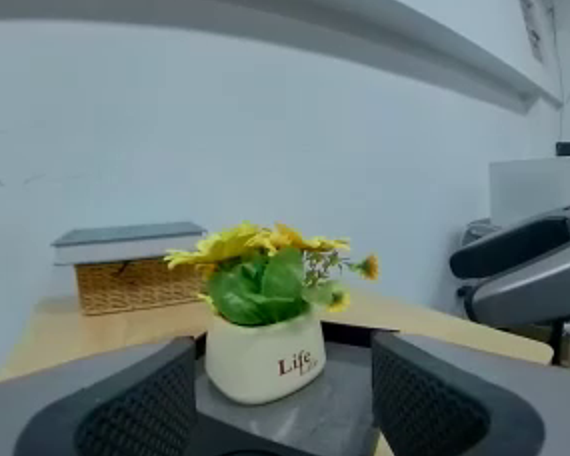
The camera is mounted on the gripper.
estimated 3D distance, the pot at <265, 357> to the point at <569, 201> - 100 cm
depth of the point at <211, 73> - 66 cm
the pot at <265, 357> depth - 27 cm
